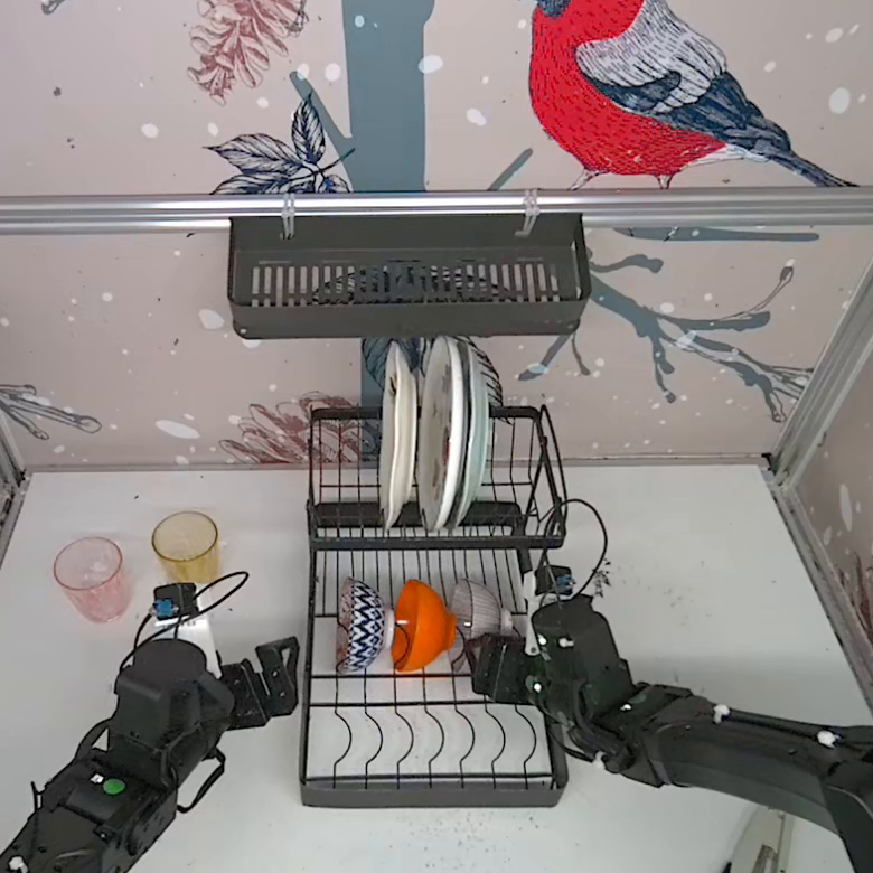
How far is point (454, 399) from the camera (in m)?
0.75
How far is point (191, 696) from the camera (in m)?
0.63
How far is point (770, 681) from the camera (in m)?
1.00
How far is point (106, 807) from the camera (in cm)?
59.1
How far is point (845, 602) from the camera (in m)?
1.13
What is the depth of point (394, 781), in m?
0.89
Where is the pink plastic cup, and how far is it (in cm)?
(95, 583), 100.2 cm
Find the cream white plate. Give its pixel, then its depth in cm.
(399, 400), 76.1 cm
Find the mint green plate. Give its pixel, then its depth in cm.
(462, 386), 76.7 cm
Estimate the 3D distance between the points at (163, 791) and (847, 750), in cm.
47.8
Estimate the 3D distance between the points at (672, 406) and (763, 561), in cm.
26.0
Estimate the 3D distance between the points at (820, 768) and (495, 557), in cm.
61.7
